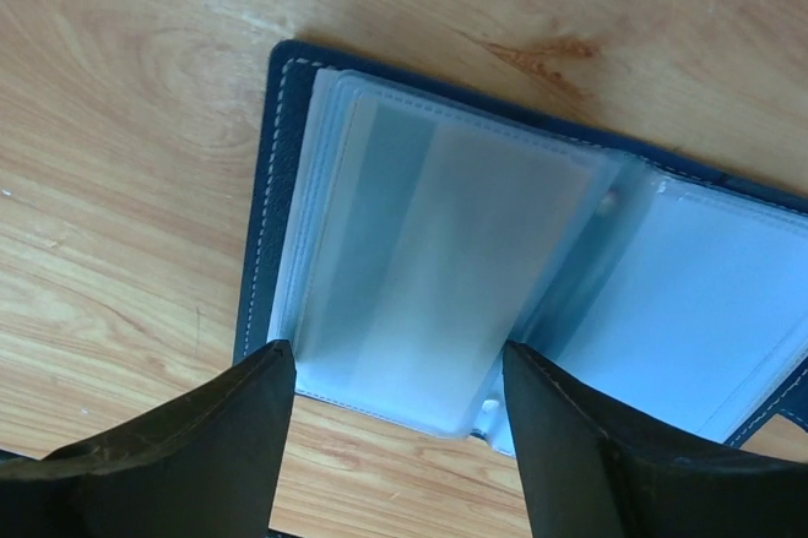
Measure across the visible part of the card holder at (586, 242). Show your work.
Actual span ≈ 15.5 cm
Edges: (255, 202), (807, 371)
Apparent span = √((807 − 255)² + (371 − 202)²) = 577 px
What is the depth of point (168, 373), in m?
0.170
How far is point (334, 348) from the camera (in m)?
0.145
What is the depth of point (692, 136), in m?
0.118
